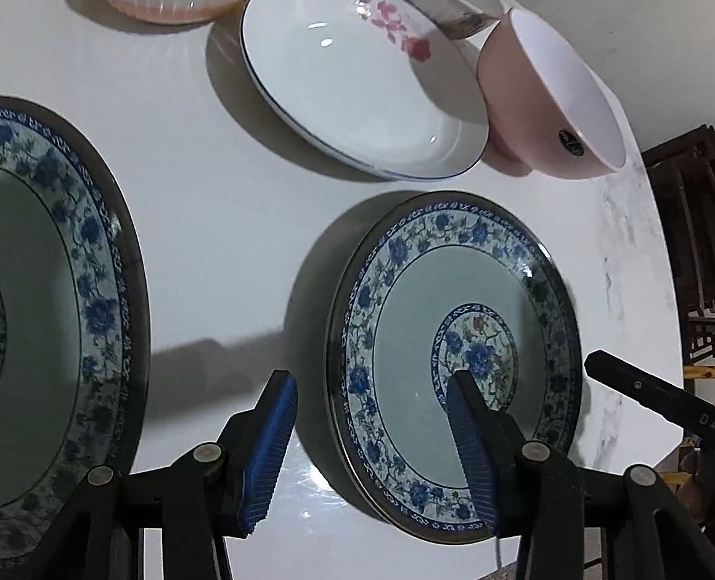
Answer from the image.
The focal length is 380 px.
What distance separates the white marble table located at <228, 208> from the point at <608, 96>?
That's roughly 75.0 centimetres.
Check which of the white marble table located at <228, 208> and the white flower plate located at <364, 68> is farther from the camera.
I'd go with the white flower plate.
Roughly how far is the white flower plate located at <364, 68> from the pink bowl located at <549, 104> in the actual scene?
Around 12.2 centimetres, point to point.
